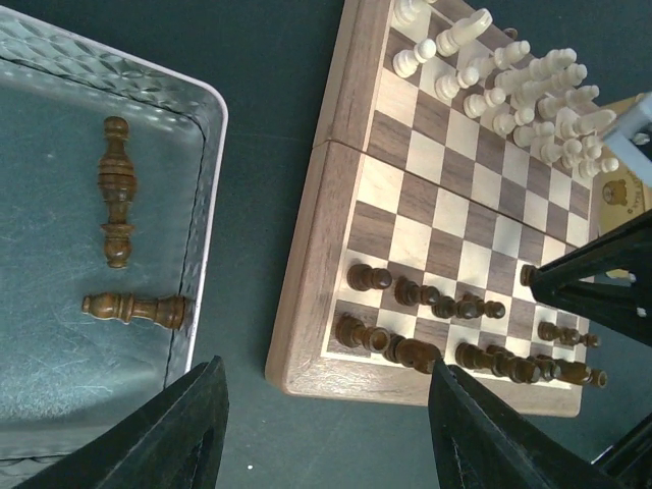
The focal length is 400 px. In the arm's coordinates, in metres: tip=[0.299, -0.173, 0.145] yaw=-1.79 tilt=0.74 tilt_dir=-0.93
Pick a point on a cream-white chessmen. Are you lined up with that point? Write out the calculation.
Cream-white chessmen: pixel (405, 61)
Where the gripper would land if it went straight down: (200, 328)
Offset right in the image ~ 0.110 m
Offset up in the image ~ 0.162 m
Image right, in the arm's axes = (cos(yaw), sin(yaw)) = (cos(-1.79), sin(-1.79)) = (-0.217, -0.976)
Image up, in the arm's axes = (-sin(yaw), cos(yaw)) = (0.976, -0.217)
Move = offset right * image right + offset up * image up = 0.110 * (-0.217, -0.976) + 0.162 * (0.976, -0.217) = (0.134, -0.143) m
Target = tip + move = (0.299, -0.173) + (0.134, -0.143) = (0.433, -0.316) m
Distance to move = sqrt(0.134**2 + (-0.143)**2) = 0.196 m
Lined up (within 0.02 m)? 0.196 >= 0.02, so no
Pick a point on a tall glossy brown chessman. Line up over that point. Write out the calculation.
Tall glossy brown chessman: pixel (116, 178)
Where the gripper would land if it went straight down: (200, 328)
Offset right in the image ~ -0.045 m
Offset up in the image ~ 0.071 m
Image right, in the arm's axes = (cos(yaw), sin(yaw)) = (cos(-1.79), sin(-1.79)) = (-0.217, -0.976)
Image up, in the arm's axes = (-sin(yaw), cos(yaw)) = (0.976, -0.217)
Move = offset right * image right + offset up * image up = -0.045 * (-0.217, -0.976) + 0.071 * (0.976, -0.217) = (0.079, 0.029) m
Target = tip + move = (0.299, -0.173) + (0.079, 0.029) = (0.378, -0.144) m
Distance to move = sqrt(0.079**2 + 0.029**2) = 0.084 m
Already lined up (within 0.02 m)? 0.084 >= 0.02, so no
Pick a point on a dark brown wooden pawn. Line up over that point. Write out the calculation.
Dark brown wooden pawn: pixel (363, 277)
Where the gripper would land if it went straight down: (200, 328)
Offset right in the image ~ 0.079 m
Offset up in the image ~ 0.028 m
Image right, in the arm's axes = (cos(yaw), sin(yaw)) = (cos(-1.79), sin(-1.79)) = (-0.217, -0.976)
Image up, in the arm's axes = (-sin(yaw), cos(yaw)) = (0.976, -0.217)
Move = offset right * image right + offset up * image up = 0.079 * (-0.217, -0.976) + 0.028 * (0.976, -0.217) = (0.010, -0.083) m
Target = tip + move = (0.299, -0.173) + (0.010, -0.083) = (0.309, -0.256) m
Distance to move = sqrt(0.010**2 + (-0.083)**2) = 0.084 m
Already lined up (within 0.02 m)? 0.084 >= 0.02, so no
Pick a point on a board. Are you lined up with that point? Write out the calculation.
Board: pixel (415, 193)
Where the gripper would land if it went straight down: (200, 328)
Offset right in the image ~ 0.126 m
Offset up in the image ~ 0.082 m
Image right, in the arm's axes = (cos(yaw), sin(yaw)) = (cos(-1.79), sin(-1.79)) = (-0.217, -0.976)
Image up, in the arm's axes = (-sin(yaw), cos(yaw)) = (0.976, -0.217)
Move = offset right * image right + offset up * image up = 0.126 * (-0.217, -0.976) + 0.082 * (0.976, -0.217) = (0.053, -0.141) m
Target = tip + move = (0.299, -0.173) + (0.053, -0.141) = (0.352, -0.314) m
Distance to move = sqrt(0.053**2 + (-0.141)**2) = 0.151 m
Lined up (within 0.02 m)? 0.151 >= 0.02, so no
